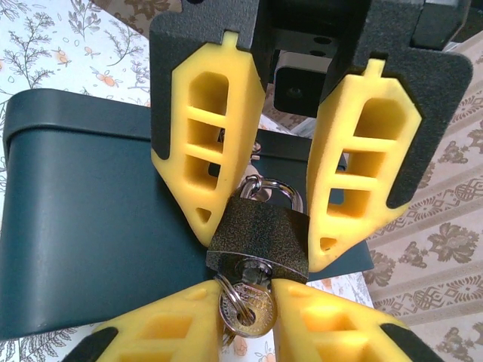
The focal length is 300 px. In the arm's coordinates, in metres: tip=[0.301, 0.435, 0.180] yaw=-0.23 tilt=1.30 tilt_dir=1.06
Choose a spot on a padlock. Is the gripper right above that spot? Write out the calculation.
Padlock: at (259, 240)
Spot straight below the gripper: (247, 293)
Gap right in the picture ~ -0.008 m, after correcting for the viewing angle (in raw pixels, the point is right of the landing spot)
Gap up in the picture ~ 0.009 m
Picture right, in the arm's axes = (cos(yaw), sin(yaw)) = (cos(-0.23), sin(-0.23)) = (0.974, -0.228)
Picture up, in the arm's axes = (-sin(yaw), cos(yaw)) = (0.228, 0.974)
Move = gap right * picture right + gap up * picture up = -0.008 * (0.974, -0.228) + 0.009 * (0.228, 0.974) = (-0.006, 0.011) m
New position = tip + move = (0.301, 0.435) + (-0.006, 0.011) = (0.295, 0.446) m
Distance to move = sqrt((-0.006)**2 + 0.011**2) = 0.013 m
Lined up (within 0.02 m)? 0.013 < 0.02, so yes
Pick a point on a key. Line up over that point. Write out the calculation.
Key: at (253, 308)
Spot straight below the gripper: (247, 293)
Gap right in the picture ~ -0.005 m, after correcting for the viewing angle (in raw pixels, the point is right of the landing spot)
Gap up in the picture ~ -0.008 m
Picture right, in the arm's axes = (cos(yaw), sin(yaw)) = (cos(-0.23), sin(-0.23)) = (0.974, -0.228)
Picture up, in the arm's axes = (-sin(yaw), cos(yaw)) = (0.228, 0.974)
Move = gap right * picture right + gap up * picture up = -0.005 * (0.974, -0.228) + (-0.008) * (0.228, 0.974) = (-0.007, -0.007) m
New position = tip + move = (0.301, 0.435) + (-0.007, -0.007) = (0.294, 0.428) m
Distance to move = sqrt((-0.007)**2 + (-0.007)**2) = 0.010 m
Lined up to begin with (within 0.02 m)? 0.010 < 0.02, so yes
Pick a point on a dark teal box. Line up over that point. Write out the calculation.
Dark teal box: at (90, 226)
Spot straight below the gripper: (247, 293)
Gap right in the picture ~ -0.045 m
Gap up in the picture ~ 0.016 m
Picture right, in the arm's axes = (cos(yaw), sin(yaw)) = (cos(-0.23), sin(-0.23)) = (0.974, -0.228)
Picture up, in the arm's axes = (-sin(yaw), cos(yaw)) = (0.228, 0.974)
Move = gap right * picture right + gap up * picture up = -0.045 * (0.974, -0.228) + 0.016 * (0.228, 0.974) = (-0.040, 0.026) m
New position = tip + move = (0.301, 0.435) + (-0.040, 0.026) = (0.261, 0.461) m
Distance to move = sqrt((-0.040)**2 + 0.026**2) = 0.048 m
Lined up to begin with (within 0.02 m)? 0.048 >= 0.02, so no
